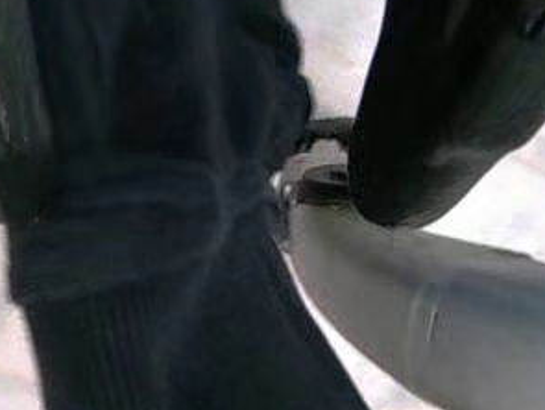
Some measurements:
depth check: the spot at pixel x=468, y=320 vs the spot at pixel x=322, y=202, which is farther
spot at pixel x=322, y=202

How far does the spot at pixel x=540, y=333 lie from the point of view of this shot? (in inches) Digits only.
13.1

Let me know the depth of the spot at pixel x=486, y=349. (in inches) Digits only.
13.5

